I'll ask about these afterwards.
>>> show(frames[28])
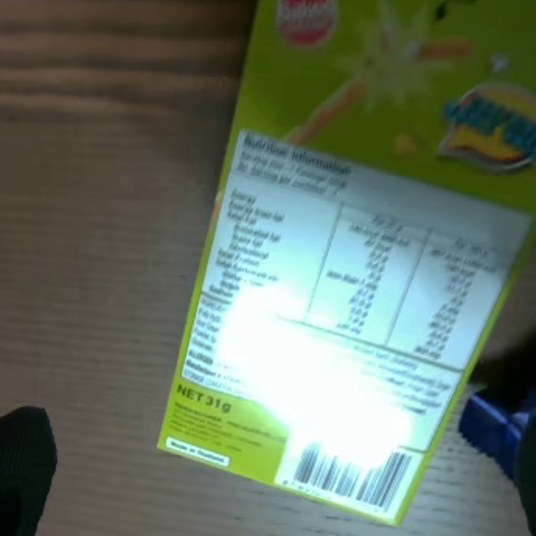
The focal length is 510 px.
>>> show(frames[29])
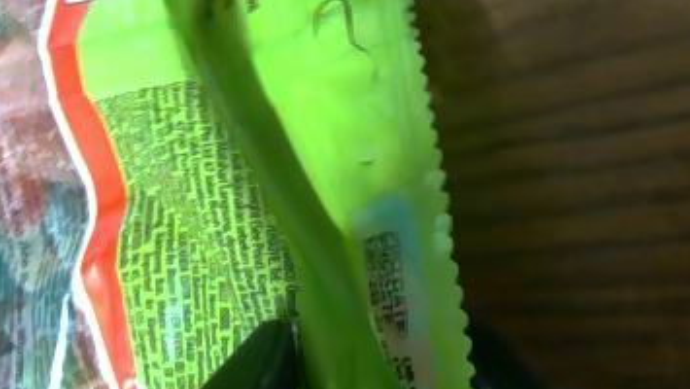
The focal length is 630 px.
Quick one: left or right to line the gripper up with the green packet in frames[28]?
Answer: Right
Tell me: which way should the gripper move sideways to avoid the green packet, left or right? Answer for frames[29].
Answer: Right
